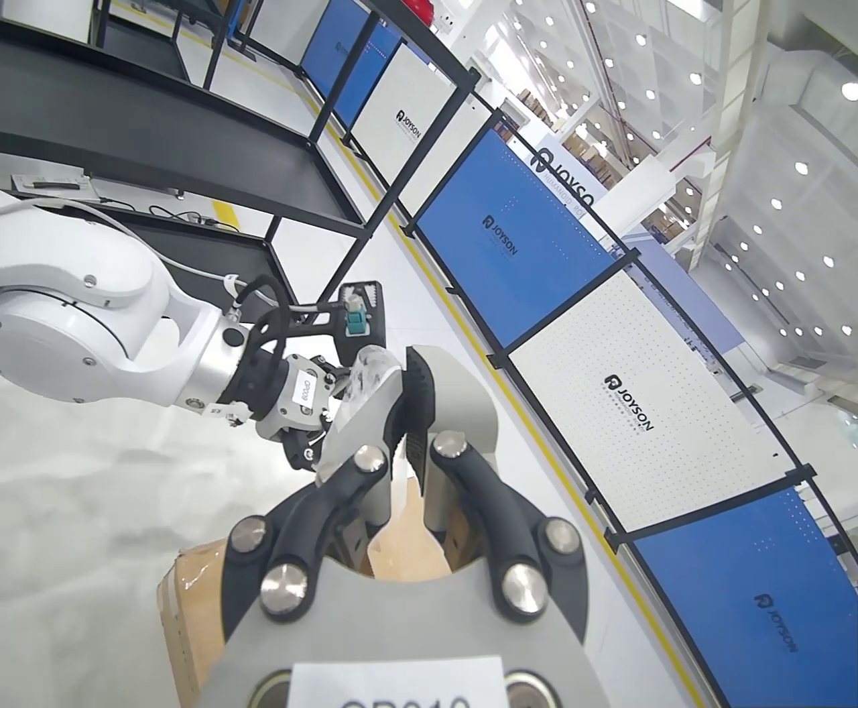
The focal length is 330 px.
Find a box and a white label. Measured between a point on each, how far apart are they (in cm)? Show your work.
Box: pixel (406, 554), depth ≈ 33.5 cm
White label: pixel (305, 384), depth ≈ 28.5 cm
Gap in the image plane ≈ 19.8 cm
Depth gap = 33.5 − 28.5 = 5.0 cm
Straight-line distance = √(gap in the image plane² + depth gap²) = √(19.8² + 5.0²) = 20.4 cm
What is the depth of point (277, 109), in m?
2.606
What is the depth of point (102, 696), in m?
0.248
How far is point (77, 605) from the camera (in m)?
0.274
